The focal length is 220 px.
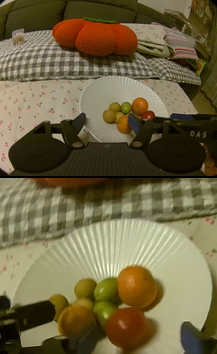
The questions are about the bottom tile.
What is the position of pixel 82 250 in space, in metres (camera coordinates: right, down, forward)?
(-0.034, -0.020, 0.295)

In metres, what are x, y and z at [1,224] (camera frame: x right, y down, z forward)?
(-0.214, -0.082, 0.405)

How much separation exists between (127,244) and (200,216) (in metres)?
0.12

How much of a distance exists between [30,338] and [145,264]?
0.507 ft

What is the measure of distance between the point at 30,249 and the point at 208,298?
30.8 centimetres

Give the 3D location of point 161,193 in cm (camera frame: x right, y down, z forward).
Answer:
(8.0, -11.2, 32.8)

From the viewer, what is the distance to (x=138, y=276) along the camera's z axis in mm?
213

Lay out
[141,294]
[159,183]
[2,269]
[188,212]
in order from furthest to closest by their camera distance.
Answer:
[2,269] > [159,183] > [188,212] > [141,294]

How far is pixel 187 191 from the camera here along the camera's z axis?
12.48 inches

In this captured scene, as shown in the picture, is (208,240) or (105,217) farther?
(105,217)

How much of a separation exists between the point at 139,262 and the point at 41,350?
7.72 inches

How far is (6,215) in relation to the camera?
0.41 meters

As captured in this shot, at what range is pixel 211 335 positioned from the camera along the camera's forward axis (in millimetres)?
194

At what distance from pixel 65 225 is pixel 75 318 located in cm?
20.1

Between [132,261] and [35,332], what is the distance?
0.459ft

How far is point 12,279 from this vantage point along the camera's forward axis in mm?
341

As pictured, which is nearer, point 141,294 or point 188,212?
point 141,294

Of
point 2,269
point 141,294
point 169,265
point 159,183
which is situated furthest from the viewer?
point 2,269

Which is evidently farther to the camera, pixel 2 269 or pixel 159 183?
pixel 2 269

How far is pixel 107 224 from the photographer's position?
0.30 meters

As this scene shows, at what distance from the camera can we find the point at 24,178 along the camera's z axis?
0.48 meters

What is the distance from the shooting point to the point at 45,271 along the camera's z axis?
0.28m

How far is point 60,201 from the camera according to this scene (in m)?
0.38
